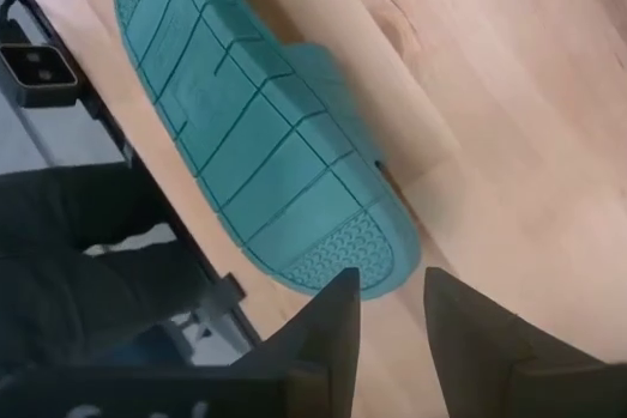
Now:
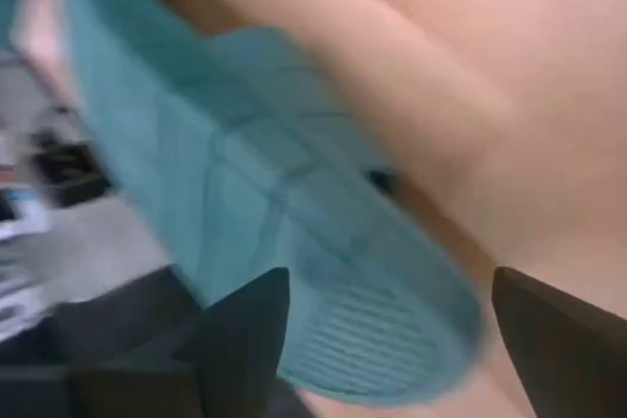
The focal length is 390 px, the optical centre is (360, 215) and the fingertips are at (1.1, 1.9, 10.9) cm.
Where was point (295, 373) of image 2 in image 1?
[286, 274]
